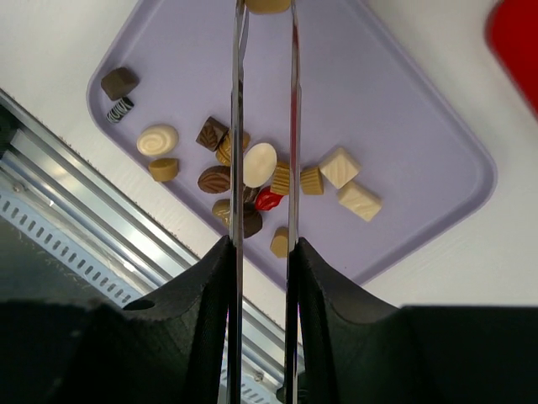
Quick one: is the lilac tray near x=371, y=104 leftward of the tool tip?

no

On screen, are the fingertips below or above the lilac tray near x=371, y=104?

below

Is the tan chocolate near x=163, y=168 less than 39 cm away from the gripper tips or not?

yes

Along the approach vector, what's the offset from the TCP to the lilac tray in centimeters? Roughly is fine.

around 15 cm

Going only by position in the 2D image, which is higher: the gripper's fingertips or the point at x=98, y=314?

the gripper's fingertips

